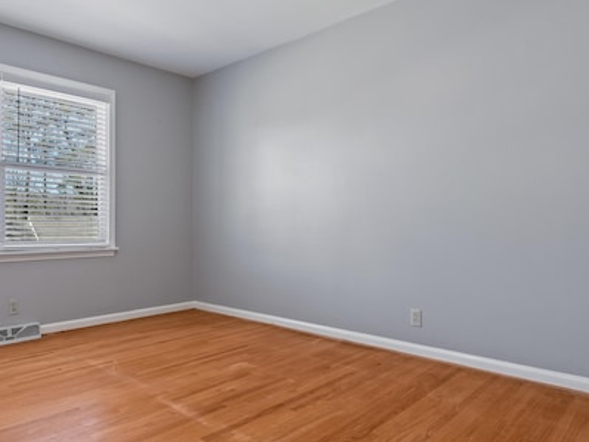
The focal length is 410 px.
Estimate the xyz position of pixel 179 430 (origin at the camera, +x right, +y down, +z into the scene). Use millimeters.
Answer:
(-557, 1006, 1884)

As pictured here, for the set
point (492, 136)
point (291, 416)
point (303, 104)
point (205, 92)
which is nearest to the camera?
point (291, 416)

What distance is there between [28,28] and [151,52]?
3.73ft

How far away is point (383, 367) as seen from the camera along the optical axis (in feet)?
9.86

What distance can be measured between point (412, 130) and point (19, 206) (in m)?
3.36

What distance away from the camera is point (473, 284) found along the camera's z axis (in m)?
3.12

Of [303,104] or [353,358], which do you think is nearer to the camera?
[353,358]

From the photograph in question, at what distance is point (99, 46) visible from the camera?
3830 mm

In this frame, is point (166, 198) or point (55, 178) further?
point (166, 198)

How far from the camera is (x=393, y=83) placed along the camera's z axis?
3.50 meters

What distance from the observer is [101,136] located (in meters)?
3.97

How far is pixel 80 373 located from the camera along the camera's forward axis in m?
2.54

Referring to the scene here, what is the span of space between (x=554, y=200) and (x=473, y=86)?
924 millimetres

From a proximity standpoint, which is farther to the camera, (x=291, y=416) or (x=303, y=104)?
(x=303, y=104)

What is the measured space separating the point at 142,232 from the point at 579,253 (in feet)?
12.1

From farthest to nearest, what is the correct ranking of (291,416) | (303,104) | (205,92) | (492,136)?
(205,92) → (303,104) → (492,136) → (291,416)

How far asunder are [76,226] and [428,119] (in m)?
3.25

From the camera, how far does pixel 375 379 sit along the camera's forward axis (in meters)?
2.76

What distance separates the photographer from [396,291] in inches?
135

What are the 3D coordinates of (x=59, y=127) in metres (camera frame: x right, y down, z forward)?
(-2.24, -0.89, 3.63)

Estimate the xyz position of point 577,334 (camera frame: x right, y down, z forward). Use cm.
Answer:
(165, 68, 278)

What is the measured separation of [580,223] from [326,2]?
7.71ft

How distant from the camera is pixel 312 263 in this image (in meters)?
3.90
